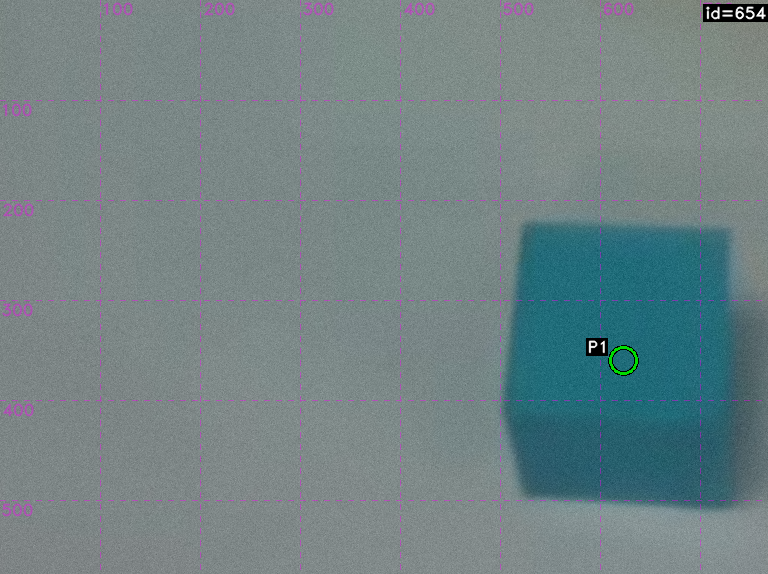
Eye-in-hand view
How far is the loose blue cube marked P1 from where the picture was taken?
0.353 m.
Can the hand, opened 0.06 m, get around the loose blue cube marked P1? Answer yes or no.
Yes.
